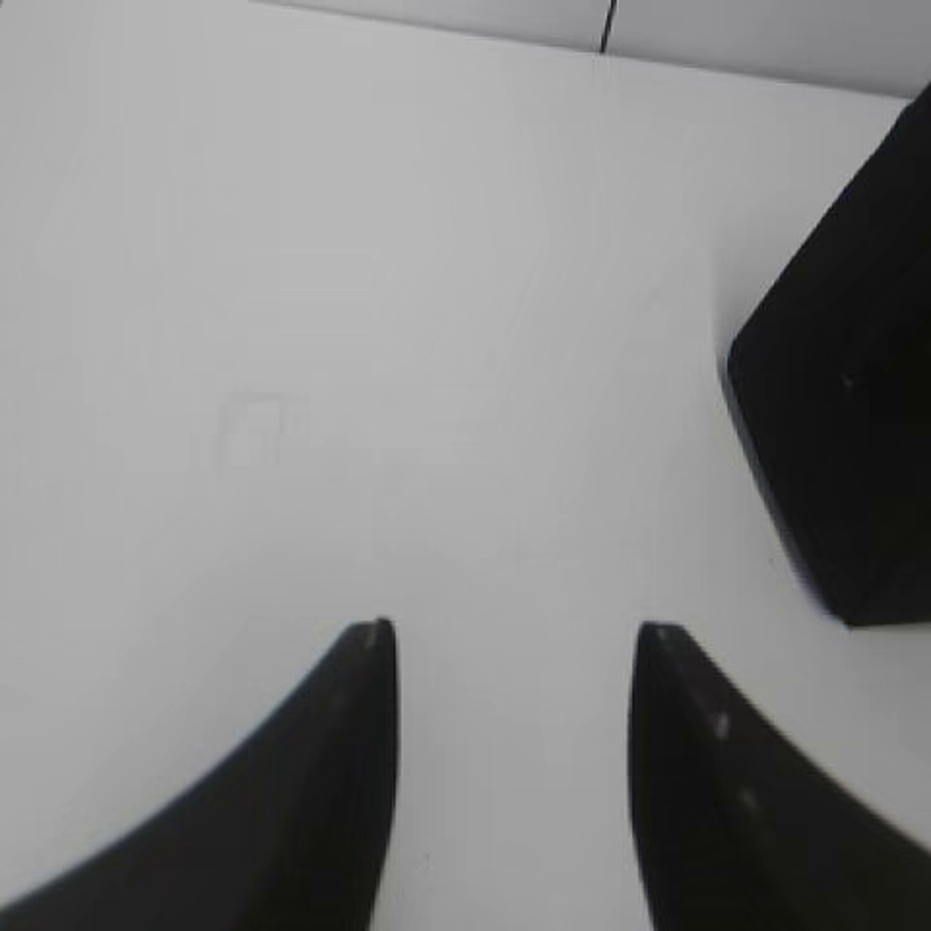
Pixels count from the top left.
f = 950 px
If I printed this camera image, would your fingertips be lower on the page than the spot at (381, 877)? No.
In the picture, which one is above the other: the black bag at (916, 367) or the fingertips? In the picture, the black bag at (916, 367) is above the fingertips.
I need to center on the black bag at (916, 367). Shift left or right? Easy: right.
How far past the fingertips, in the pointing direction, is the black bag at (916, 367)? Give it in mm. Approximately 205 mm.
